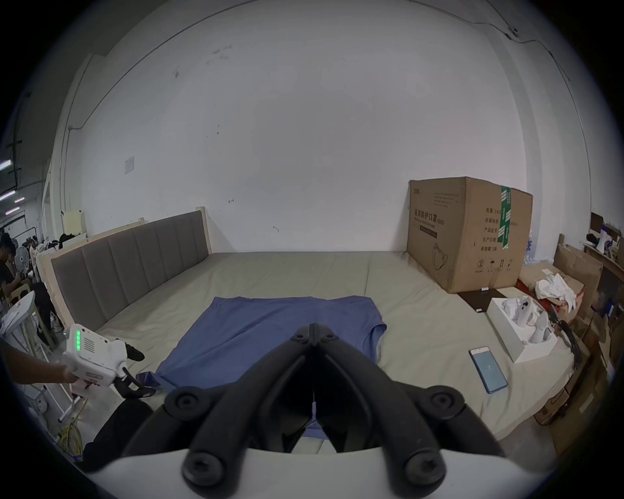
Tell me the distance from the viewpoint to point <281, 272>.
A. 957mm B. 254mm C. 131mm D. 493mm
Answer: A.
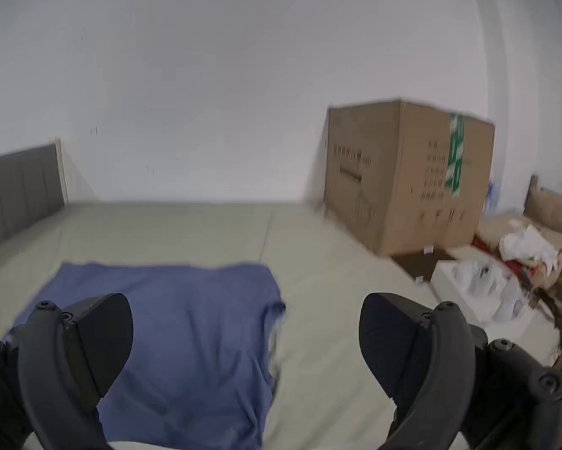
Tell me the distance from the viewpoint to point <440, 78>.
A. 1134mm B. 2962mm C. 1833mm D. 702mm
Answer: A.
